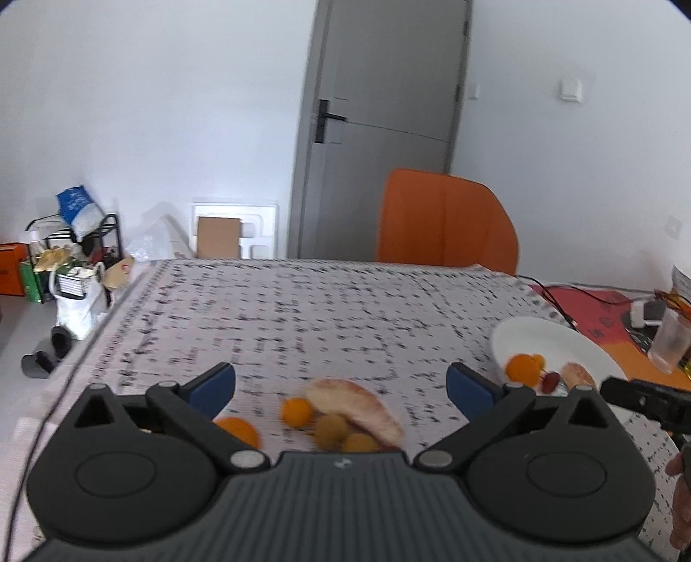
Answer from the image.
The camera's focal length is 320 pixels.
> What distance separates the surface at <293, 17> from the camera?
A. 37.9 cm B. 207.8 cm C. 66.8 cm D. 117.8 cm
D
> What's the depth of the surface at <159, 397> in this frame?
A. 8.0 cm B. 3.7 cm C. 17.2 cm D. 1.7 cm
A
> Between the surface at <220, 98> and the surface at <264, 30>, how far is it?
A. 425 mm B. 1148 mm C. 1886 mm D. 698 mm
A
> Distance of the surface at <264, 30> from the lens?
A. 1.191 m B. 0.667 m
A
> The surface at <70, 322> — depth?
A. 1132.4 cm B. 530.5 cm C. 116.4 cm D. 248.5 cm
C
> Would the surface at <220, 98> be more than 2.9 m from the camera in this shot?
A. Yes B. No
B
